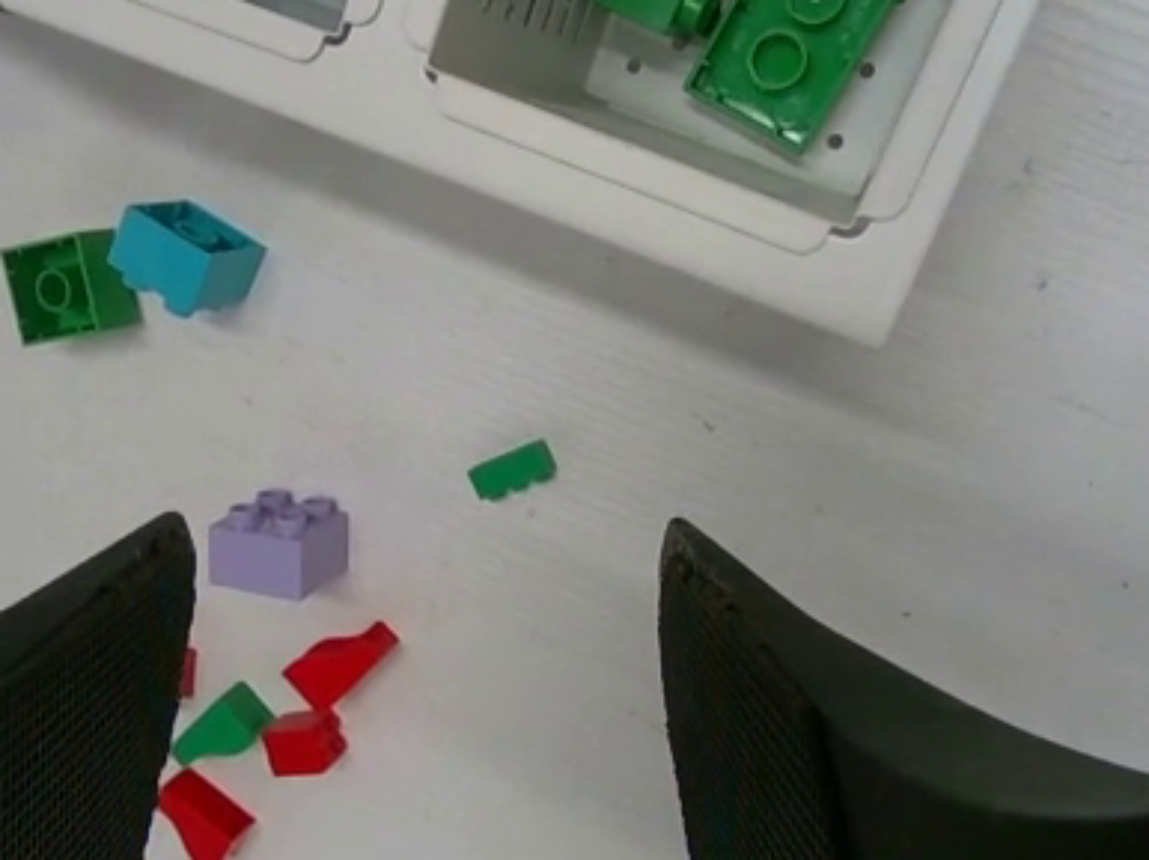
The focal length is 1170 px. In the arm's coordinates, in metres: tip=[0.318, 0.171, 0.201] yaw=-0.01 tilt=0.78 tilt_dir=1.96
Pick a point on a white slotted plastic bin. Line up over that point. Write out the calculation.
White slotted plastic bin: at (447, 22)
Going straight down, the gripper lands at: (692, 361)
Gap right in the picture ≈ -0.020 m
Gap up in the picture ≈ 0.072 m
Picture right, in the arm's axes = (cos(yaw), sin(yaw)) = (cos(-0.01), sin(-0.01)) = (1.000, -0.010)
Picture up, in the arm's axes = (-sin(yaw), cos(yaw)) = (0.010, 1.000)
Move = gap right × picture right + gap up × picture up = -0.020 × (1.000, -0.010) + 0.072 × (0.010, 1.000) = (-0.019, 0.072) m
Target = tip + move = (0.318, 0.171) + (-0.019, 0.072) = (0.299, 0.243) m
Distance to move = √((-0.019)² + 0.072²) = 0.074 m
Already lined up (within 0.02 m)? 0.074 ≥ 0.02, so no
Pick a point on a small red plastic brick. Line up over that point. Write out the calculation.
Small red plastic brick: at (334, 665)
Going straight down, the gripper lands at: (692, 361)
Gap right in the picture ≈ -0.106 m
Gap up in the picture ≈ -0.102 m
Picture right, in the arm's axes = (cos(yaw), sin(yaw)) = (cos(-0.01), sin(-0.01)) = (1.000, -0.010)
Picture up, in the arm's axes = (-sin(yaw), cos(yaw)) = (0.010, 1.000)
Move = gap right × picture right + gap up × picture up = -0.106 × (1.000, -0.010) + (-0.102) × (0.010, 1.000) = (-0.107, -0.101) m
Target = tip + move = (0.318, 0.171) + (-0.107, -0.101) = (0.211, 0.070) m
Distance to move = √((-0.107)² + (-0.101)²) = 0.147 m
Already lined up (within 0.02 m)? 0.147 ≥ 0.02, so no
